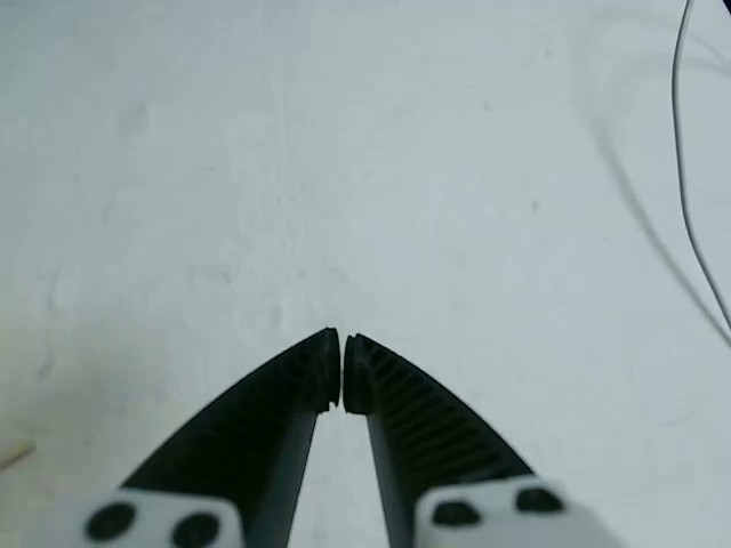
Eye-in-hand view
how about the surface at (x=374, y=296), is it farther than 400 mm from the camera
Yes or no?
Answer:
No
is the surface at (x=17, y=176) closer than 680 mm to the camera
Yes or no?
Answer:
Yes
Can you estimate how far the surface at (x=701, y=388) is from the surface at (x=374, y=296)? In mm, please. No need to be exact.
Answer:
187
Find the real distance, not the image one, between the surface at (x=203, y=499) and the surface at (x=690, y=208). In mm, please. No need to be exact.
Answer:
348
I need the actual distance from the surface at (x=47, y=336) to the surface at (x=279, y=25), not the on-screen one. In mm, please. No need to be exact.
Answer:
230
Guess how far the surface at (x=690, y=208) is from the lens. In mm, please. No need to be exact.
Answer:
328
